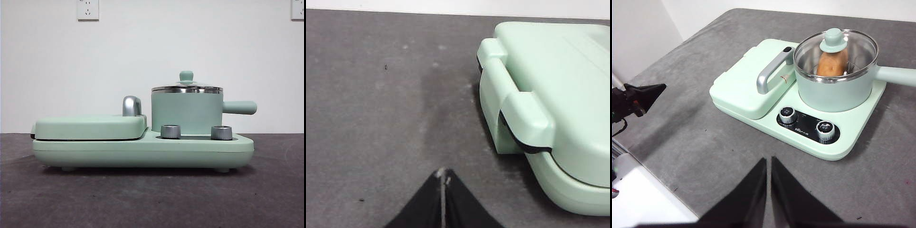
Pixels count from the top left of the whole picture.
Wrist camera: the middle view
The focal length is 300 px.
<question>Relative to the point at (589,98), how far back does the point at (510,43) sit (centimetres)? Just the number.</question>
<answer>9.1</answer>
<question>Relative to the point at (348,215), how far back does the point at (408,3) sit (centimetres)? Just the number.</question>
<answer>43.1</answer>
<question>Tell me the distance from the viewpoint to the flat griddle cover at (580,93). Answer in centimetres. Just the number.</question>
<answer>24.8</answer>
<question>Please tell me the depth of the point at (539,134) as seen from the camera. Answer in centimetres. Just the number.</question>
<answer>22.8</answer>
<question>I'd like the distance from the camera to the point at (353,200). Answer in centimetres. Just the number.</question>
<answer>24.8</answer>
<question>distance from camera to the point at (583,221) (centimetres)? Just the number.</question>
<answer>25.5</answer>
